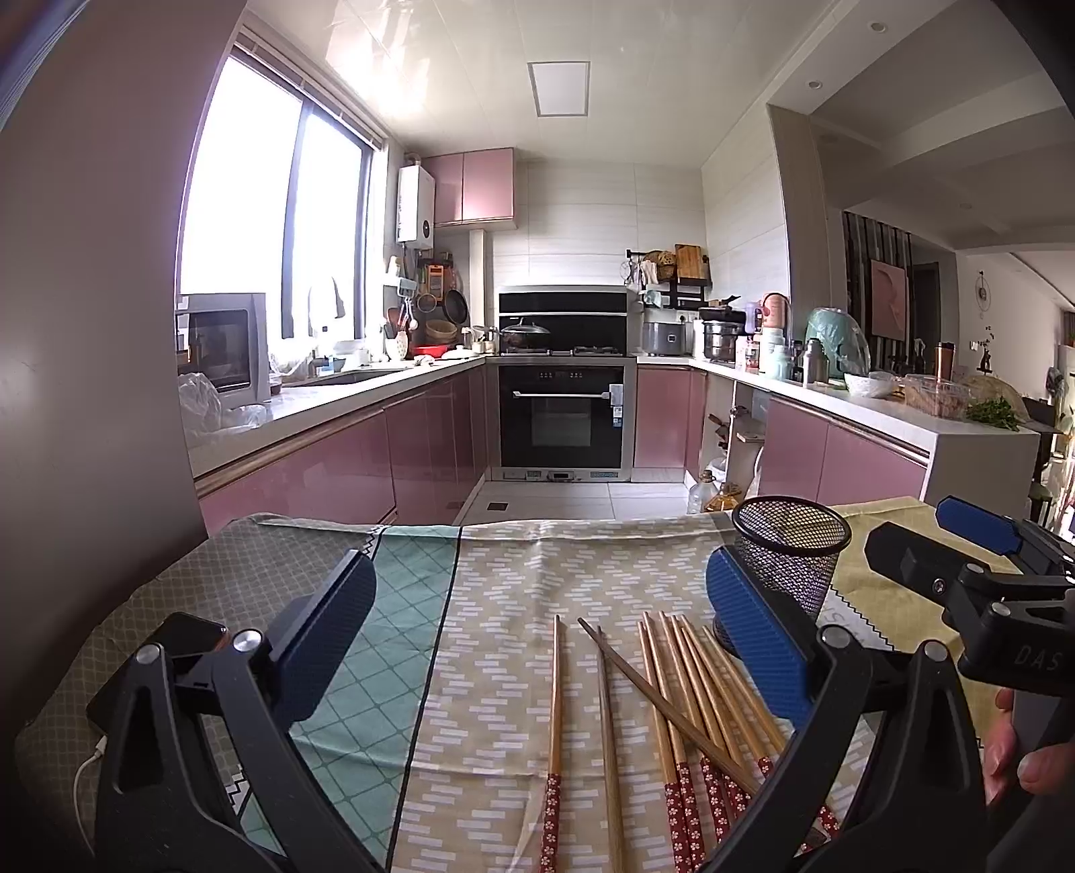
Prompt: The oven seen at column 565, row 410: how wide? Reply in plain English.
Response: About 84.2 centimetres across.

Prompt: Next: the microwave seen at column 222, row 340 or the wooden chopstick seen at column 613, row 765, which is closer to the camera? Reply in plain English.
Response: The wooden chopstick sits closer.

